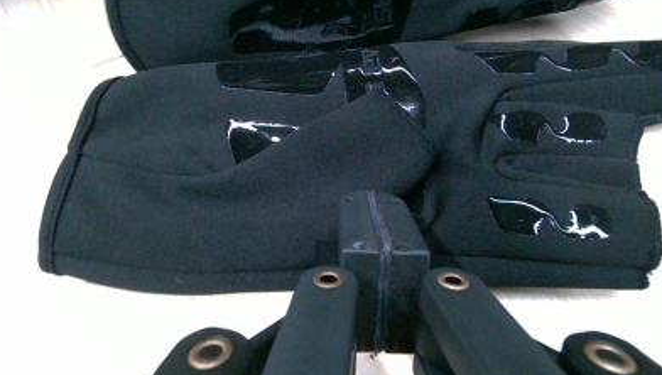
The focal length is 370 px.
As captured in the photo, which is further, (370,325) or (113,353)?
(113,353)

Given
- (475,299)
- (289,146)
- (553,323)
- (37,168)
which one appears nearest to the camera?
(475,299)

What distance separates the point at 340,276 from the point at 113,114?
11.3 cm

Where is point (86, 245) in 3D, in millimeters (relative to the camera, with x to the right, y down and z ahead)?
(-72, 17, 107)

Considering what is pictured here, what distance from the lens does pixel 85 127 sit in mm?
131

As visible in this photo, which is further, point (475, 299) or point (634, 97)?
point (634, 97)

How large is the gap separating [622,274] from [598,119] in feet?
0.160

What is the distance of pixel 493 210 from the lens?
97mm

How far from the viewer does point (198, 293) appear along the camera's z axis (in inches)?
3.85

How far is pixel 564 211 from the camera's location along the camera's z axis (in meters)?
0.094

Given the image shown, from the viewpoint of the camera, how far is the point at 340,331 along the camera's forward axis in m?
0.056

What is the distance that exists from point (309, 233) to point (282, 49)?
0.322 feet

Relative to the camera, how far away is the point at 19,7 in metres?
0.213

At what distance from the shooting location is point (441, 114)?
0.116 meters

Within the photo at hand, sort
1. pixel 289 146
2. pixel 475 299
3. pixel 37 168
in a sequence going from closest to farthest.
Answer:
1. pixel 475 299
2. pixel 289 146
3. pixel 37 168

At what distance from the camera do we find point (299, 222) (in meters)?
0.104

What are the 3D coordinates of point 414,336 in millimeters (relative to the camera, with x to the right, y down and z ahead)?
(17, 30, 74)

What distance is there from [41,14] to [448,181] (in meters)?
0.241

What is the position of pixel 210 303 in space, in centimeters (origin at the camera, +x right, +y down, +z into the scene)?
(-3.2, 3.1, 9.7)

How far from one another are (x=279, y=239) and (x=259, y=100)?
0.050m

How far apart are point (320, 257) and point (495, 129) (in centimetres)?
6.7

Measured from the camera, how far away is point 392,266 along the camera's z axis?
7.3 cm

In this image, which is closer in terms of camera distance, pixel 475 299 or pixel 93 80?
pixel 475 299
